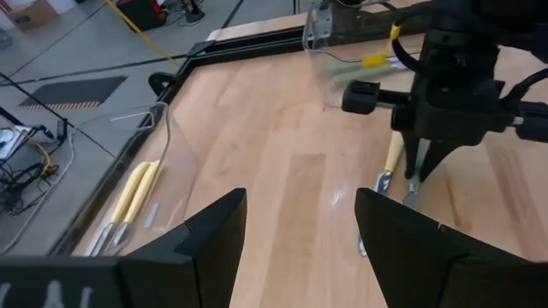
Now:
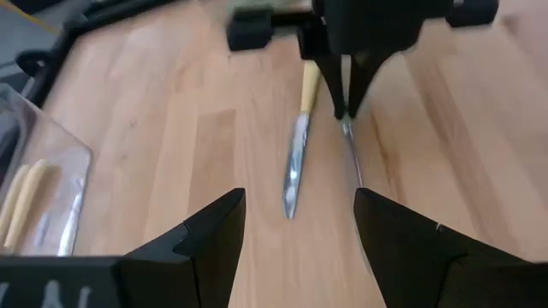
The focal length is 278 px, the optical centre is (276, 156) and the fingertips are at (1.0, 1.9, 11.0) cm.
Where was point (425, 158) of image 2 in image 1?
[494, 230]
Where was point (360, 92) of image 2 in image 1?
[433, 164]
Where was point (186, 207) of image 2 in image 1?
[274, 225]
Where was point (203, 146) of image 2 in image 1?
[294, 178]
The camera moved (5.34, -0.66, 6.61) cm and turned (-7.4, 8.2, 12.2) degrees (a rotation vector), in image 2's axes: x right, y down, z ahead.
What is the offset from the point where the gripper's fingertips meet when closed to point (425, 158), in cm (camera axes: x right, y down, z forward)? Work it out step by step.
Match in image 1: (494, 230)
Lens distortion: small, but there's too little parallax to triangulate reliably
Depth ~ 22.7 cm
Right of the camera = (x - centre x) * depth / focal length = (425 - 276) * 22.7 / 278 = 12.2 cm
Down from the camera = (y - centre y) * depth / focal length = (158 - 156) * 22.7 / 278 = 0.2 cm
From the fingertips = (right, down, depth) - fingertips = (12.2, 0.2, 22.7) - (1.0, 1.9, 11.0) = (11.2, -1.7, 11.7) cm
Between the fingers? no
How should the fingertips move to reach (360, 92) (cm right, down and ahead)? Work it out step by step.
Match in image 1: (433, 164)
Lens distortion: too large to triangulate
Depth ~ 22.3 cm
Right of the camera = (x - centre x) * depth / focal length = (360 - 276) * 22.3 / 278 = 6.7 cm
Down from the camera = (y - centre y) * depth / focal length = (92 - 156) * 22.3 / 278 = -5.1 cm
From the fingertips = (right, down, depth) - fingertips = (6.7, -5.1, 22.3) - (1.0, 1.9, 11.0) = (5.7, -7.0, 11.3) cm
Between the fingers? no
